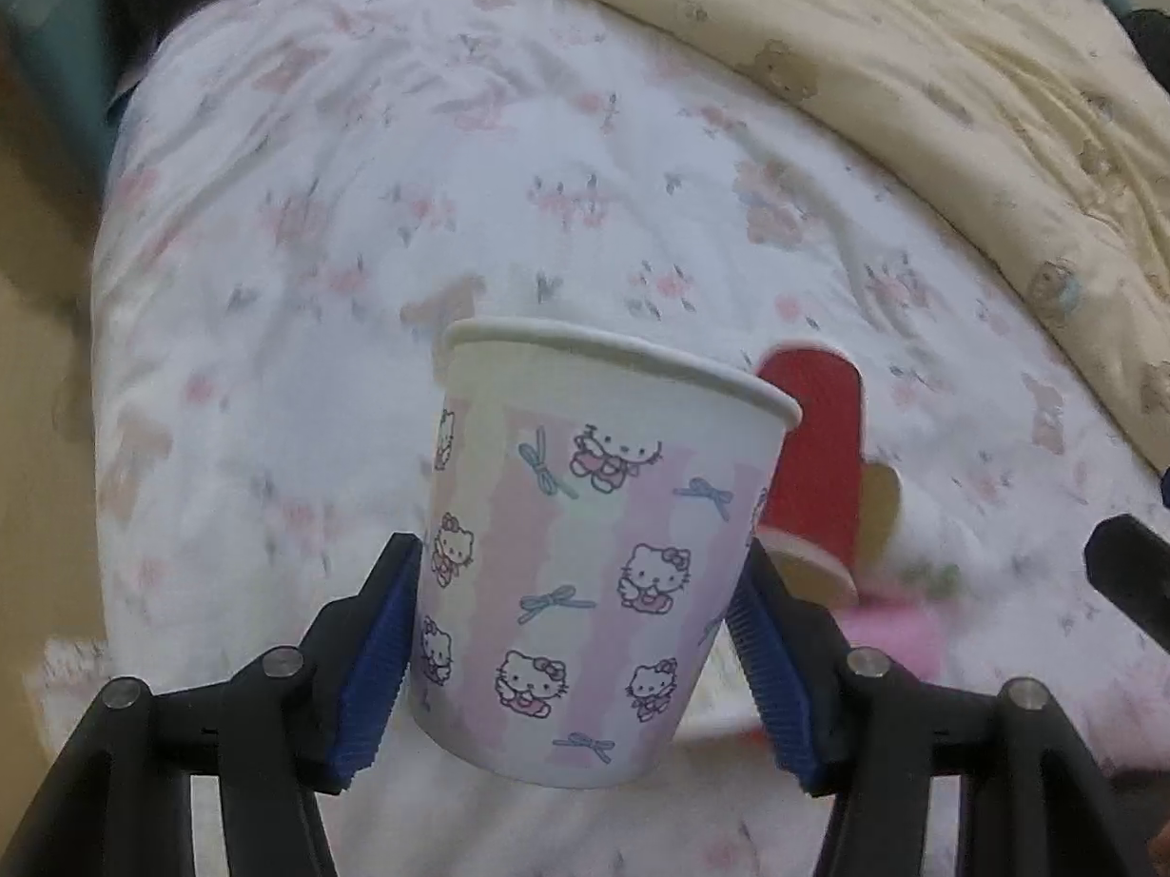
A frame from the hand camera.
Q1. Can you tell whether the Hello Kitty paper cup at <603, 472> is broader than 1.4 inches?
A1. yes

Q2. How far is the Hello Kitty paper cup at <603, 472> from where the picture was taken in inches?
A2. 3.0 inches

